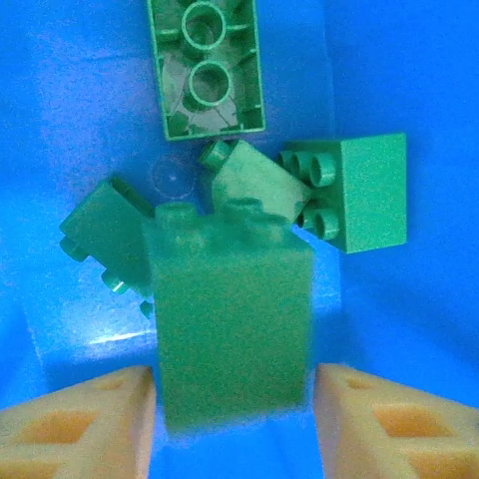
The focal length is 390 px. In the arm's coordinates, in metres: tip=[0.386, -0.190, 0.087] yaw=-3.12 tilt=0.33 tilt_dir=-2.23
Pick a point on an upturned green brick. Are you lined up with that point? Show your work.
Upturned green brick: pixel (205, 65)
Going straight down, the gripper lands at: (232, 387)
Offset right in the picture ≈ 0.000 m
Offset up in the picture ≈ 0.080 m
Picture right, in the arm's axes = (cos(yaw), sin(yaw)) = (cos(-3.12), sin(-3.12)) = (-1.000, -0.022)
Picture up, in the arm's axes = (-sin(yaw), cos(yaw)) = (0.022, -1.000)
Move = offset right * picture right + offset up * picture up = 0.000 * (-1.000, -0.022) + 0.080 * (0.022, -1.000) = (0.002, -0.080) m
New position = tip + move = (0.386, -0.190) + (0.002, -0.080) = (0.388, -0.270) m
Distance to move = sqrt(0.002^2 + (-0.080)^2) = 0.080 m
Lined up (within 0.02 m)? 0.080 >= 0.02, so no
